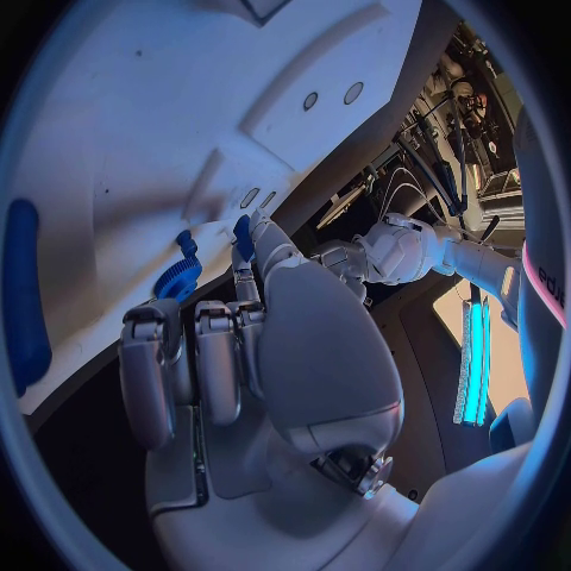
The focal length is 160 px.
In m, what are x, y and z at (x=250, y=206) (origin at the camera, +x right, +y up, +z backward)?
(-0.031, 0.065, -0.155)

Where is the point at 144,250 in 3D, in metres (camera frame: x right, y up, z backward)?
(-0.100, 0.021, -0.091)

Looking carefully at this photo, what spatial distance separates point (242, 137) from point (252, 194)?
5.6 cm

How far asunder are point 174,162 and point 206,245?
11.4 cm

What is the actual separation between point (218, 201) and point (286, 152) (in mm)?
64

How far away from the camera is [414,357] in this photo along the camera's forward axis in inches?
53.16

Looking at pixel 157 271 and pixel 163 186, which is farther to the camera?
pixel 157 271

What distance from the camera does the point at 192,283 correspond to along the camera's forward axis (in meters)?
0.165

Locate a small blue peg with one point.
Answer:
(243,236)

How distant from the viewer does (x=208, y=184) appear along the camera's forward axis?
0.088 metres

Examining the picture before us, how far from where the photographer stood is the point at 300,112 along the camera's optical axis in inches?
3.24

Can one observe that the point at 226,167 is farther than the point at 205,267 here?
No

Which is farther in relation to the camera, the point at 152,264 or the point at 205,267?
the point at 205,267

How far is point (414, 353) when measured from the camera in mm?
1377

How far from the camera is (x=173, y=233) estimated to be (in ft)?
0.353

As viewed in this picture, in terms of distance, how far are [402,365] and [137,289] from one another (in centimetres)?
210.9

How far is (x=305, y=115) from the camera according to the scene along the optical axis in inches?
3.46

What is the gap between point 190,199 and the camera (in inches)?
3.65
